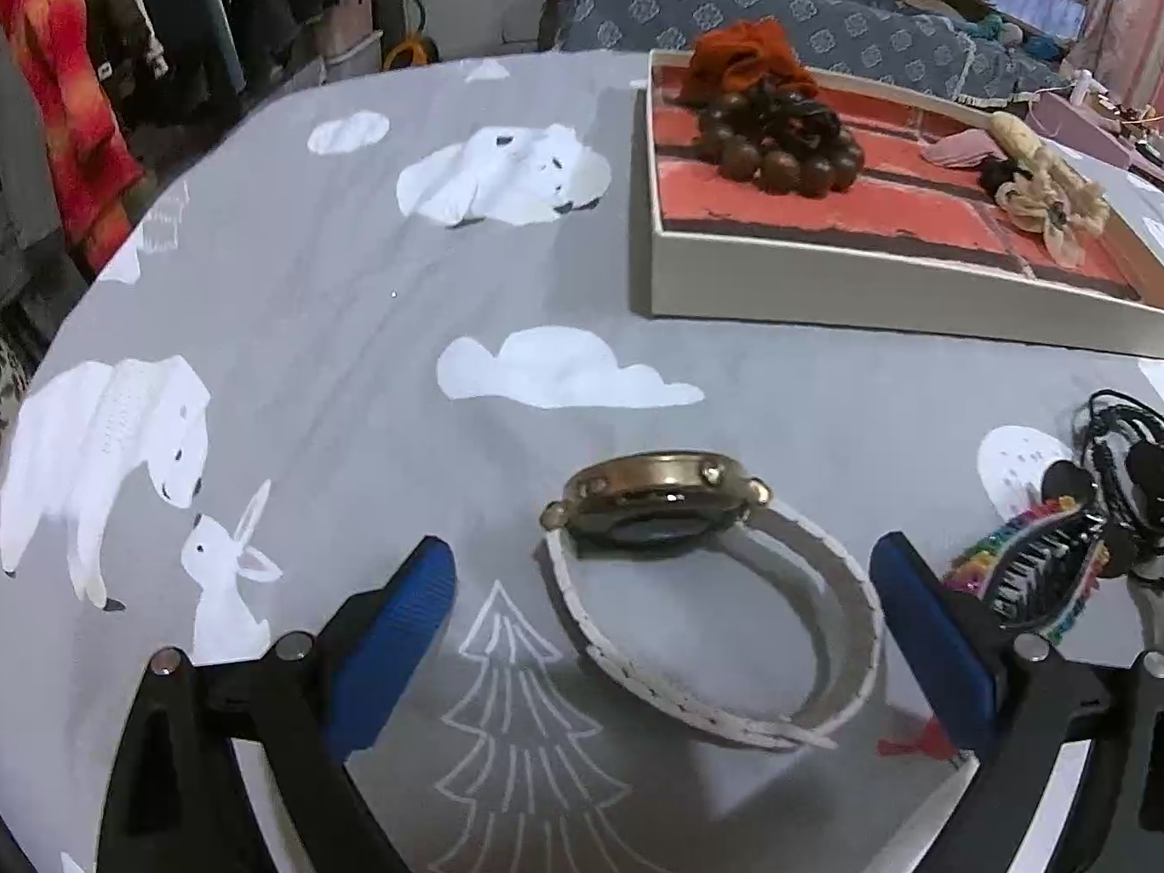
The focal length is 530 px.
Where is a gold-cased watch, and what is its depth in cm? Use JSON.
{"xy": [646, 501], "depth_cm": 10.5}
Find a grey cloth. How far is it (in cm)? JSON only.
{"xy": [315, 308], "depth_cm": 17.4}
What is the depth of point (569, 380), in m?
0.164
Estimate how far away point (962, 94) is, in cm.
141.4
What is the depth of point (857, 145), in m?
0.261
